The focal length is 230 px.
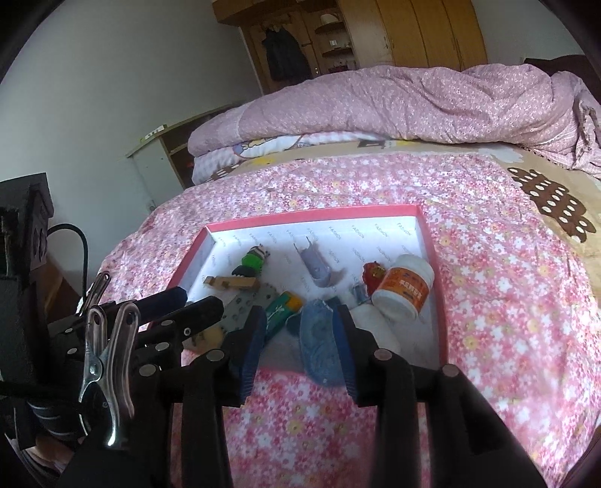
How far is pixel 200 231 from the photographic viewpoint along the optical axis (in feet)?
0.98

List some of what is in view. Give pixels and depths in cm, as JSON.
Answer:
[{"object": "pink-rimmed white box", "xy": [437, 270], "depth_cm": 16.4}, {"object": "wooden clip", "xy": [231, 282], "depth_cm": 24.1}, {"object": "green lighter", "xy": [282, 306], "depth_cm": 20.6}, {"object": "orange label", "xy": [404, 287], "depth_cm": 15.3}, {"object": "green-headed figurine", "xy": [251, 258], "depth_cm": 24.9}]

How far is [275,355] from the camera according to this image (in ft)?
0.61

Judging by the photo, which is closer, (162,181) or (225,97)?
(162,181)

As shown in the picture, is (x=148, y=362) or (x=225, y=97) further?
(x=225, y=97)

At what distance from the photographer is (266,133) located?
66.8 cm

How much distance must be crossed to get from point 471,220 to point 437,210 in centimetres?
4.7

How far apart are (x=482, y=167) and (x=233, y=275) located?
468 mm

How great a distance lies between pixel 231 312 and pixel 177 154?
1.42 m

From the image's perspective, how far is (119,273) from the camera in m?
0.35

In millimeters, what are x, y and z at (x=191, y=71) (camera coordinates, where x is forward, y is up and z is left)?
(1552, 1788, 1080)

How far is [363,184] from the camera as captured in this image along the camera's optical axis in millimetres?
358

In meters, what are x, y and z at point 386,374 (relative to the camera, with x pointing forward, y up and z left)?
(0.065, -0.041, -0.028)

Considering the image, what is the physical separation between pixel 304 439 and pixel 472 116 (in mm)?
665

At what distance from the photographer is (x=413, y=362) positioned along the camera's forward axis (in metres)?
0.15

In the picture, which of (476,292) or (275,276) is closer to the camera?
(476,292)

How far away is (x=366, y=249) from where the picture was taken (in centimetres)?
23.9

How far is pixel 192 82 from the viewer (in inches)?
62.82
